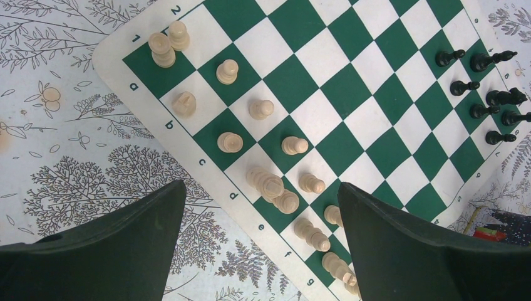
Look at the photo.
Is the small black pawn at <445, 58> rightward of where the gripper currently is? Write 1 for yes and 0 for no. 1
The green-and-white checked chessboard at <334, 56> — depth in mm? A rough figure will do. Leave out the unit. 239
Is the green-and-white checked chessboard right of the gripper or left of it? right
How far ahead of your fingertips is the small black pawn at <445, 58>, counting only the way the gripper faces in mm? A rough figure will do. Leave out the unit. 162
